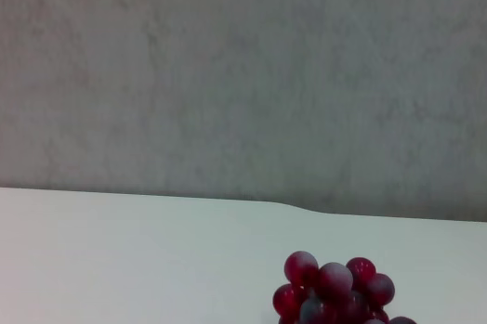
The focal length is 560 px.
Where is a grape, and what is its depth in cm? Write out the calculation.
Pixel: (301, 264)
Opposite edges: (299, 285), (302, 251)
Span in pixels = √((302 - 299)² + (285 - 251)²) = 34 px
True span ≈ 1.8 cm
Distance = focal length × true span / span in pixels = 560 × 1.8 / 34 = 29.6 cm
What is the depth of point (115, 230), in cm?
47.9
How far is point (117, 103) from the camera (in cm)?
53.1
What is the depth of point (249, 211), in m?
0.55
